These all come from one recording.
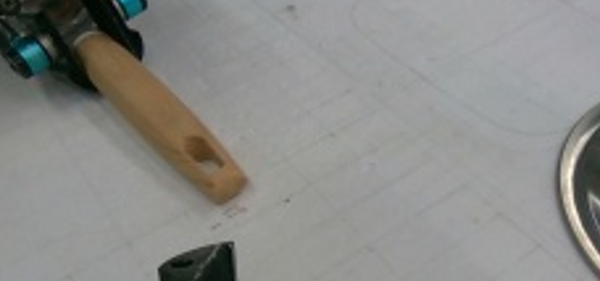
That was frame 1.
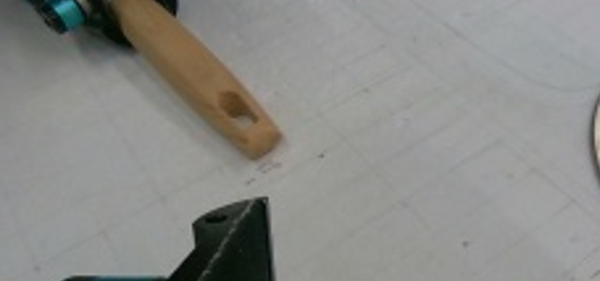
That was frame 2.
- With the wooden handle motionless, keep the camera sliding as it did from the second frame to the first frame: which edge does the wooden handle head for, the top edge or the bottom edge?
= the bottom edge
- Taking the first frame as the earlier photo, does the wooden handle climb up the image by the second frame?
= yes
